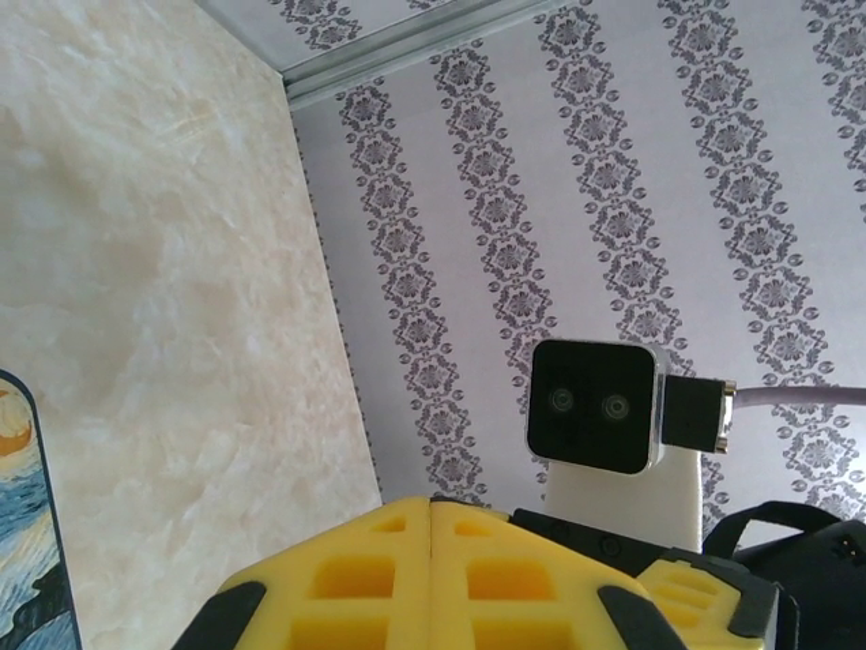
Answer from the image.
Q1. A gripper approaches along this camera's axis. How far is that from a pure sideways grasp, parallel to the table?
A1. 13°

